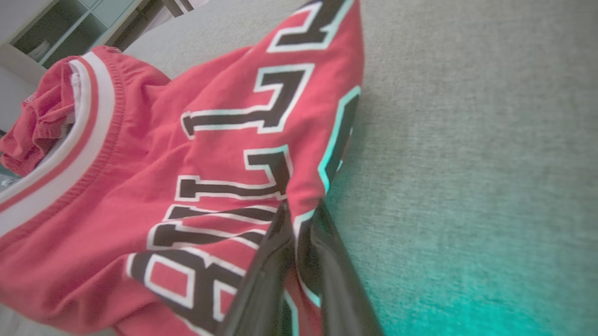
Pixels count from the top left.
- Estimate the distance between the camera and the surface at (x=68, y=217).
(A) 10.6 centimeters
(B) 7.4 centimeters
(C) 15.3 centimeters
(D) 5.1 centimeters
- A
- I'd like the distance from the camera to the surface at (x=459, y=68).
(A) 20.3 centimeters
(B) 4.7 centimeters
(C) 42.1 centimeters
(D) 9.8 centimeters
- D
- is the camera less than 20 centimeters away from the surface at (x=447, y=249)
(A) No
(B) Yes
- B
- How far away does the surface at (x=272, y=169) sit from the point where this was shot?
(A) 6.2 centimeters
(B) 13.6 centimeters
(C) 9.2 centimeters
(D) 20.2 centimeters
- C
- Depth reading at the surface at (x=502, y=72)?
(A) 8.9 centimeters
(B) 5.0 centimeters
- A
- Could you estimate how far the surface at (x=426, y=324) is from the camera?
(A) 3.5 centimeters
(B) 7.2 centimeters
(C) 14.8 centimeters
- B
